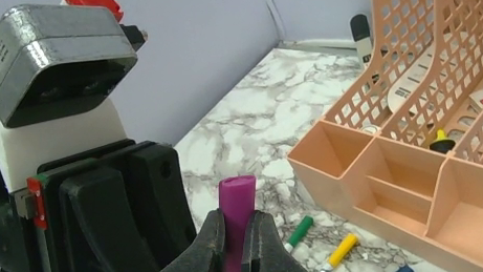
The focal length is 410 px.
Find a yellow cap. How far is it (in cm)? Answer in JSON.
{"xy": [349, 241], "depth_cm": 44.6}
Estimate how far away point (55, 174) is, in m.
0.155
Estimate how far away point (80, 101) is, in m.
0.163
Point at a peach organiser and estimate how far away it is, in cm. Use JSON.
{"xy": [482, 3], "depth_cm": 47.2}
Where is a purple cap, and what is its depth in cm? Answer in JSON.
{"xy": [235, 190], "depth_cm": 13.9}
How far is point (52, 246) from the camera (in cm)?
15.8
